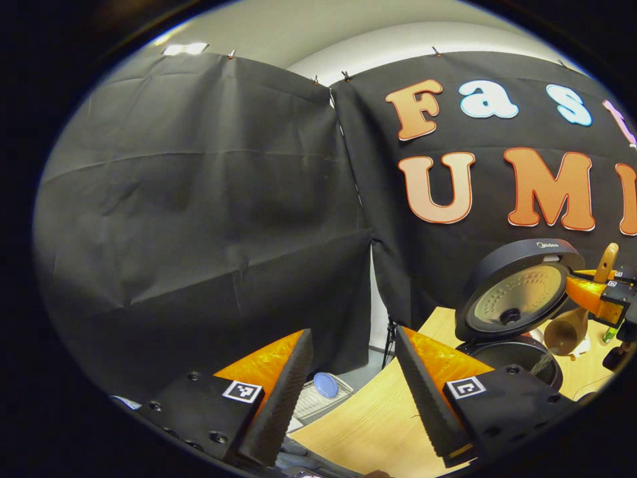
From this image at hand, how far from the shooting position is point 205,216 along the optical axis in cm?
52.4

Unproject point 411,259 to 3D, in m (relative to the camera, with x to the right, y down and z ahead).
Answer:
(0.488, 0.127, 1.041)

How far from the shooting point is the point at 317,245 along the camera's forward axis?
0.829 metres

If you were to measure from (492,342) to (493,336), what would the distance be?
16mm

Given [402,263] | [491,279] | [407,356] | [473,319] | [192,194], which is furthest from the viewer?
[402,263]

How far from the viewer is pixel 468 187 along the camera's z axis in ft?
2.117

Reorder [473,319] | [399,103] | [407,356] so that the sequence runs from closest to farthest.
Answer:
[407,356] < [473,319] < [399,103]

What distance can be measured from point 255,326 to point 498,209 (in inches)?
38.19

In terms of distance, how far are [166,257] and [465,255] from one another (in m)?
1.038

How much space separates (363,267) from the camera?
108.9 cm

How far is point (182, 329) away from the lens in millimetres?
437

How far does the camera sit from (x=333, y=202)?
0.938 metres

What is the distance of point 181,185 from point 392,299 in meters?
1.180

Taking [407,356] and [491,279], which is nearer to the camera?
[407,356]

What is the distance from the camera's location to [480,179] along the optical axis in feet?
1.941

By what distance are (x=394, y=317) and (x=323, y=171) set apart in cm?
102.4

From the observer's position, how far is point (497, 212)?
1.855ft

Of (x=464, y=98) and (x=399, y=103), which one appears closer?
(x=464, y=98)

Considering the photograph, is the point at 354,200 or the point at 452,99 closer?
the point at 452,99

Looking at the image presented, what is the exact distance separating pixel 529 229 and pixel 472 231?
24.4 centimetres

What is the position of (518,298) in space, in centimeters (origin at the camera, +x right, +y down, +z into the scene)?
(34.0, 11.9, 22.9)

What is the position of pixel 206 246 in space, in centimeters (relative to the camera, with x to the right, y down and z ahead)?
(-30.6, 2.2, 52.0)

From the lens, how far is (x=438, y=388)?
5.8 centimetres
